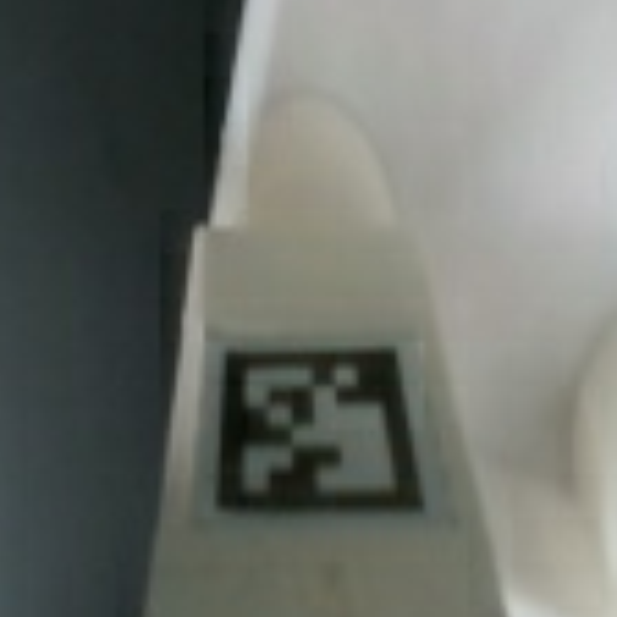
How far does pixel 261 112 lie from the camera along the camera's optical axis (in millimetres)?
151

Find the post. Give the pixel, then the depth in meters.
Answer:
(316, 443), 0.086 meters

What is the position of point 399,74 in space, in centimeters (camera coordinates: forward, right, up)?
(15.3, 1.6, 2.3)

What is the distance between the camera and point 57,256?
16.0cm

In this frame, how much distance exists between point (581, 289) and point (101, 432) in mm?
92

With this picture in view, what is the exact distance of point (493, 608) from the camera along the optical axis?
0.240ft

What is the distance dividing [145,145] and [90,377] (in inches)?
1.16

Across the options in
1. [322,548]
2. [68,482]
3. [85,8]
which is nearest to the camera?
[322,548]

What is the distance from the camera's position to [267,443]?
86 mm

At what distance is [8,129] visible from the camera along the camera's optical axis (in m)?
0.15

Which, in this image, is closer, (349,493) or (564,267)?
(349,493)

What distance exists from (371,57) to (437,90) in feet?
0.04

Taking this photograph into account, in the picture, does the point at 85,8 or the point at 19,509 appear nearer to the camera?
the point at 85,8

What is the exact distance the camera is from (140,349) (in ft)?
0.54

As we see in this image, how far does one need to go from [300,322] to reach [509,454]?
8.5 centimetres

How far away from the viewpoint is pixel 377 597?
74 millimetres

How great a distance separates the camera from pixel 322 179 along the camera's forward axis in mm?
151

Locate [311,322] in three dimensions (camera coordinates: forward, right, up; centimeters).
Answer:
(9.8, 0.0, -0.1)
